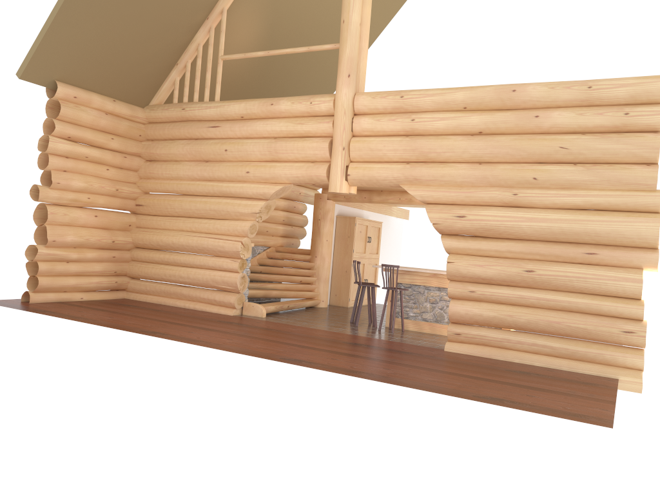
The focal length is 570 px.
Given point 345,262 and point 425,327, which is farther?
point 345,262

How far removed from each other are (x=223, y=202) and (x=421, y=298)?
459cm

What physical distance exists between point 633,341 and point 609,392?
1329mm

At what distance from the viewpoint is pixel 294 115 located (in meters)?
11.4

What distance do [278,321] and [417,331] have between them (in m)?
2.82

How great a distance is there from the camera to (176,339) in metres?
8.57

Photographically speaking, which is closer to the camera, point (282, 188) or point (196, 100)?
point (282, 188)

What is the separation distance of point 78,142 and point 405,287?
7.39 meters

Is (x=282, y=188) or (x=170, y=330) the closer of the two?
(x=170, y=330)

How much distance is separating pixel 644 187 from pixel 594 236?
0.98m

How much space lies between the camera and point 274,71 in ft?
50.1

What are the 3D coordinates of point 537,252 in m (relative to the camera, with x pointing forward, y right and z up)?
(9.08, 3.30, -0.08)

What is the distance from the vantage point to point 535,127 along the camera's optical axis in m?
9.19

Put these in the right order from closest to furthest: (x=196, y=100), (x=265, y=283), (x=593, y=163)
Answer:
(x=593, y=163), (x=196, y=100), (x=265, y=283)

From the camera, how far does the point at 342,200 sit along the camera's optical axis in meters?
14.5

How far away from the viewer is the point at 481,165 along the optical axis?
9538 millimetres

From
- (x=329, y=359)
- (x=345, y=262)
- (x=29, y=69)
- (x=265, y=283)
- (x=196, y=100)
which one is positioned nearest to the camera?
(x=329, y=359)

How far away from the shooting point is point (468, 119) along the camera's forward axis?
9668mm

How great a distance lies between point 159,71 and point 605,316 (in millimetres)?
10221

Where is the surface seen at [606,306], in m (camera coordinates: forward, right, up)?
(8.52, 4.12, -0.88)

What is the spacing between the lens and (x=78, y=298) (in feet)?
39.4

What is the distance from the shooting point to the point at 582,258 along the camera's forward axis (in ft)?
28.8

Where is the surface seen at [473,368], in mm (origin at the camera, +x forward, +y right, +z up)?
(8209, 2060, -1745)
